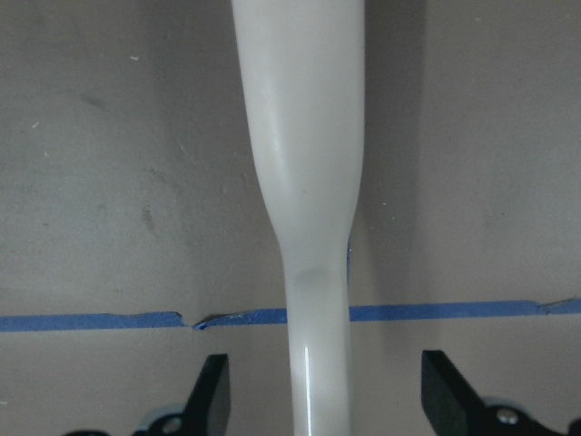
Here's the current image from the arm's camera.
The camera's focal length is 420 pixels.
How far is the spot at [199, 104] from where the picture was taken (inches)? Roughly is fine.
approx. 7 in
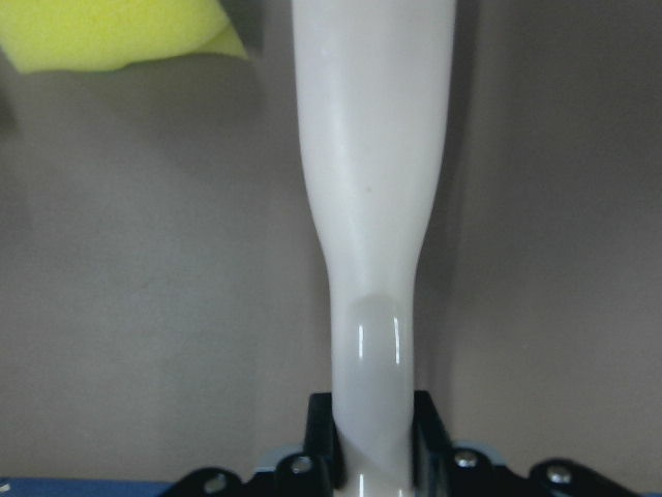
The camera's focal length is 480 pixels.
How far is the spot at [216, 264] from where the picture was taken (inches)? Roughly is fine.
approx. 7 in
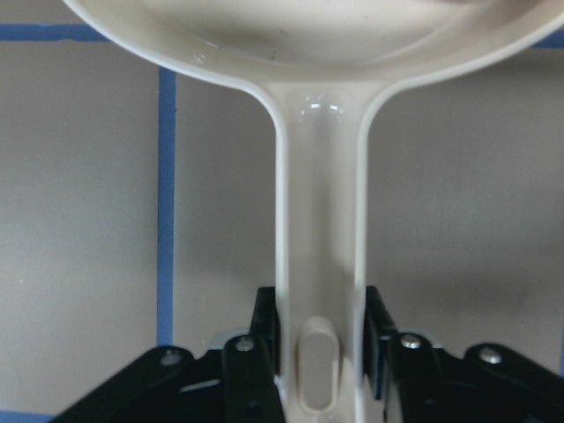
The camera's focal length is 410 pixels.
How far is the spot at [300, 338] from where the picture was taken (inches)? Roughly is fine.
approx. 6 in
